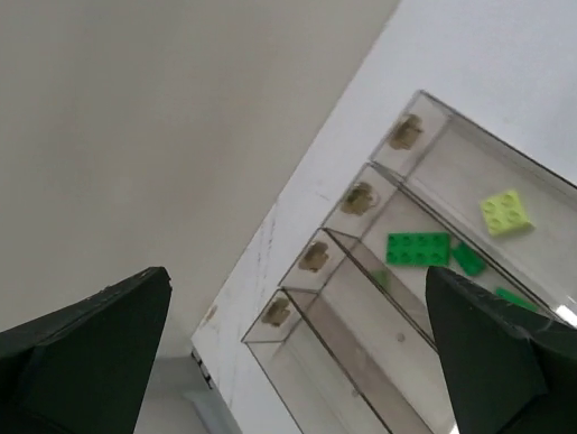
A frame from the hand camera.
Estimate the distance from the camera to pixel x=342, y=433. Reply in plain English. The distance between the lens and pixel x=342, y=433 is 17.3 inches.
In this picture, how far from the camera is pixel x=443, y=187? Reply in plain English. The distance between the camera and pixel x=443, y=187 comes out to 16.7 inches.
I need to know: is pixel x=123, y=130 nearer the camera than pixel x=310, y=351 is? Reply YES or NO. YES
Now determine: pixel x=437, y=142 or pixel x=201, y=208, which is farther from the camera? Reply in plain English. Of pixel x=437, y=142 and pixel x=201, y=208, the more remote from the camera is pixel x=201, y=208.
